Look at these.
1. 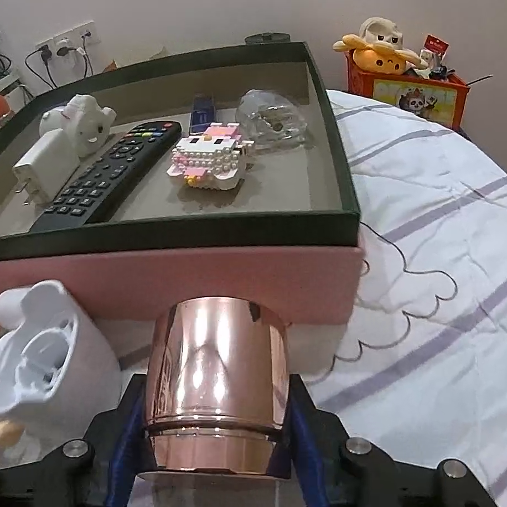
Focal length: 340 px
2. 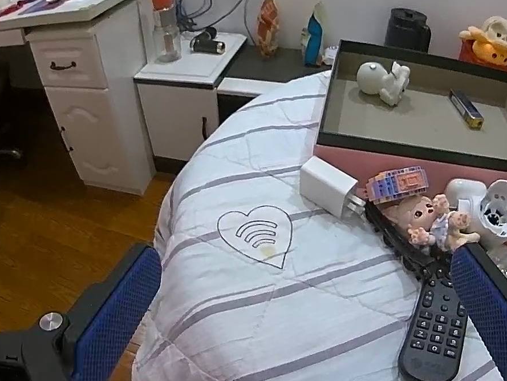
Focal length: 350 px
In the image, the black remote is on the right.
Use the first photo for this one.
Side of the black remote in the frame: left.
